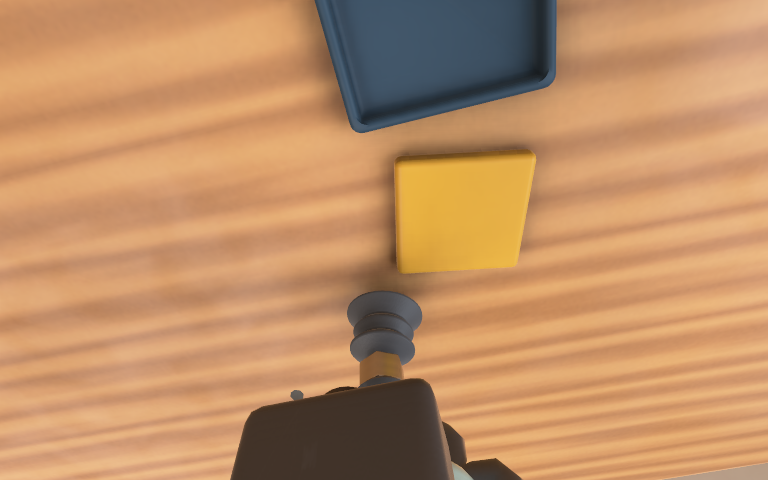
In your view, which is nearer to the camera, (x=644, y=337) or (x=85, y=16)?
(x=85, y=16)

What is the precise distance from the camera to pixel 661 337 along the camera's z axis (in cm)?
16.2

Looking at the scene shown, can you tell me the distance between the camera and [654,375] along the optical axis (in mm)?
176

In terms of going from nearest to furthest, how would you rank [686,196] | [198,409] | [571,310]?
[686,196]
[571,310]
[198,409]

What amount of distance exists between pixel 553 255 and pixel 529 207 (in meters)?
0.023

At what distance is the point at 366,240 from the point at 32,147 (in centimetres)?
9.6

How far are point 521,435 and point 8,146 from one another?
22.9cm

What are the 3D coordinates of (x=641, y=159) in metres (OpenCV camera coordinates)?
(0.077, -0.024, 0.118)

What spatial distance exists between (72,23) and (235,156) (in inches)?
1.77

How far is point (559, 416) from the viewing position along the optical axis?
0.624 ft

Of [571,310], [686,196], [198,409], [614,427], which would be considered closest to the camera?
[686,196]

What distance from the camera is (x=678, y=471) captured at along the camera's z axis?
0.227 m

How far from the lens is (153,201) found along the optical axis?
0.118 metres

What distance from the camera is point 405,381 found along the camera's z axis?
0.063m

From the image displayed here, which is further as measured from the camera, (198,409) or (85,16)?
(198,409)

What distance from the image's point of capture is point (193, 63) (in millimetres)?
98

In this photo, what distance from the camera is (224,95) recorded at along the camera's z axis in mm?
102

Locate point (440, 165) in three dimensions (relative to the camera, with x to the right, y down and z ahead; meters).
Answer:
(0.016, -0.021, 0.110)

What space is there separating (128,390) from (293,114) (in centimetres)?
13.9

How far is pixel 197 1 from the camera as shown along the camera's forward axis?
0.091 m

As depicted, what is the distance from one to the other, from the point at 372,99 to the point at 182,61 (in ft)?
0.156

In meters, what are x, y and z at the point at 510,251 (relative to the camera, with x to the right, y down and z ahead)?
(0.041, 0.004, 0.127)

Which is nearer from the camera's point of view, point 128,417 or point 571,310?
point 571,310
